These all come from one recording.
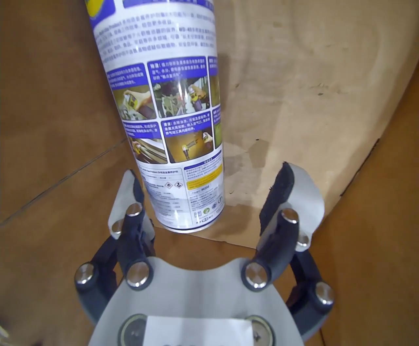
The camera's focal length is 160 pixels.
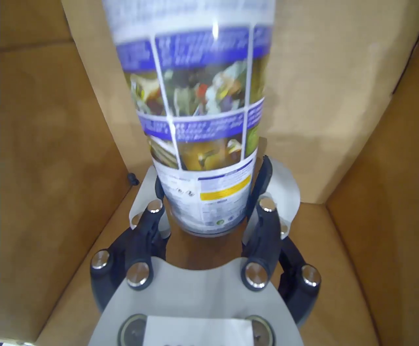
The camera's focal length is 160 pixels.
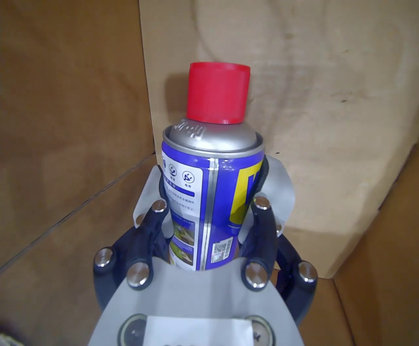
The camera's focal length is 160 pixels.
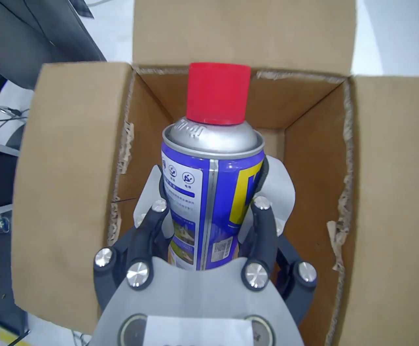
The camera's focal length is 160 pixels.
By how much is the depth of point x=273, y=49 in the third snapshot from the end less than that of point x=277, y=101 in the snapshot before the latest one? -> 1.1 inches
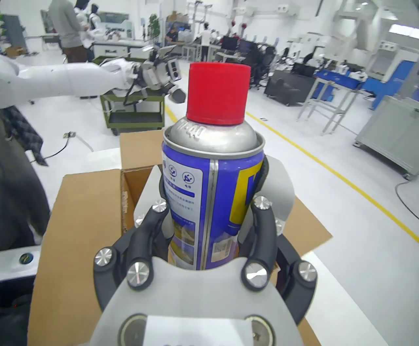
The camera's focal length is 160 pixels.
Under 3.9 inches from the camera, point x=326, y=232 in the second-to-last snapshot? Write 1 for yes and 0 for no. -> 0
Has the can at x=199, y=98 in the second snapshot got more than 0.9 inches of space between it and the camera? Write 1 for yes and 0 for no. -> 1
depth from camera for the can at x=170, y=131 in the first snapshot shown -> 3.1 inches
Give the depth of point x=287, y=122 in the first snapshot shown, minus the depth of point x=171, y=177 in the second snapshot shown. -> 1.9 inches
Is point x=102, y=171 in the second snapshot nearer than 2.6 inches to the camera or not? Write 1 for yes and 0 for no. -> 0
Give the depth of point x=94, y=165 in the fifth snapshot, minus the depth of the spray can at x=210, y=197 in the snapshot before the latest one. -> 20.6 inches
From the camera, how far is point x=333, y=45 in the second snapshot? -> 3.1 inches
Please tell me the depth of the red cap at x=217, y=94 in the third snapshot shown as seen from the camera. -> 3.1 inches
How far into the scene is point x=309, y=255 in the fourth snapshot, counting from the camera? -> 7.1 inches
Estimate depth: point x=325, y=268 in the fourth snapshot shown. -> 5.8 inches
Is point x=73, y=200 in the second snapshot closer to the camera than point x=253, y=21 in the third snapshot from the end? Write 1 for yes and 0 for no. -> 0
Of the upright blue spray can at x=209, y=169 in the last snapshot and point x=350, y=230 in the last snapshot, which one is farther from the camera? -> point x=350, y=230 in the last snapshot
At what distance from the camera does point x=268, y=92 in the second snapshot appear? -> 4.0 inches
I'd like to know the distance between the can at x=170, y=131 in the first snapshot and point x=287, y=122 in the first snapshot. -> 4.0 inches
